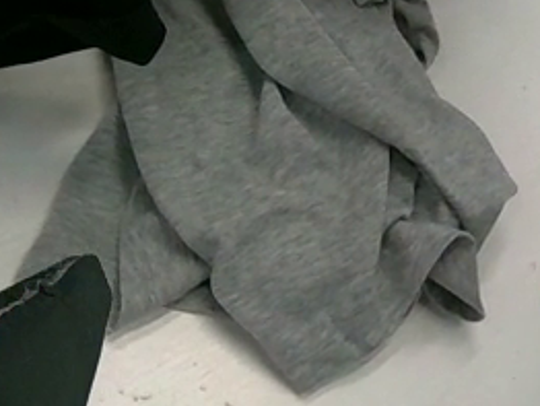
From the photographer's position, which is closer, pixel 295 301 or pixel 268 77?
pixel 295 301

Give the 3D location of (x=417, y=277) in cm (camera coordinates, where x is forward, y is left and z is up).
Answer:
(33.3, -6.2, -3.1)

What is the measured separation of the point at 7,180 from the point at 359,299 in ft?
0.509

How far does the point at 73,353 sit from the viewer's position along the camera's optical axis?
5.50 inches

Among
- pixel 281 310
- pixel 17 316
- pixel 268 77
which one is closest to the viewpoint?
pixel 17 316

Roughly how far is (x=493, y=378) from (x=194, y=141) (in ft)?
0.558

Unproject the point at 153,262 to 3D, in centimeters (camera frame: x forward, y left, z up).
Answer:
(34.3, 4.7, -2.5)

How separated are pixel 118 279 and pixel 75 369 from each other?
0.202m

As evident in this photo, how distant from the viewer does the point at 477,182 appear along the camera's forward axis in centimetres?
35.8

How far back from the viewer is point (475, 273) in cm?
35.0

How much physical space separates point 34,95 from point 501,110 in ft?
0.806

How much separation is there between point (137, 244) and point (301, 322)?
7.7 cm

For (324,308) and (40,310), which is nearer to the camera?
(40,310)

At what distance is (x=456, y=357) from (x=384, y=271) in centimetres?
5.8

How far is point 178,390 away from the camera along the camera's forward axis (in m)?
0.324

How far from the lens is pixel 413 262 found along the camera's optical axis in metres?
0.334

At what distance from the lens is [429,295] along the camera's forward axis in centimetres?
36.7

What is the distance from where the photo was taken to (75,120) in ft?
1.222

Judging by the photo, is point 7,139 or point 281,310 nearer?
point 281,310

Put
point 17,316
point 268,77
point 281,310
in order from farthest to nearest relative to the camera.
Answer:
1. point 268,77
2. point 281,310
3. point 17,316

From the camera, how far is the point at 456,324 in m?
0.369

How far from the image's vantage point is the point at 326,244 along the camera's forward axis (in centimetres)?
33.1

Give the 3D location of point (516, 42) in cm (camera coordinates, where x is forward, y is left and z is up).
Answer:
(47.5, -14.9, 9.7)
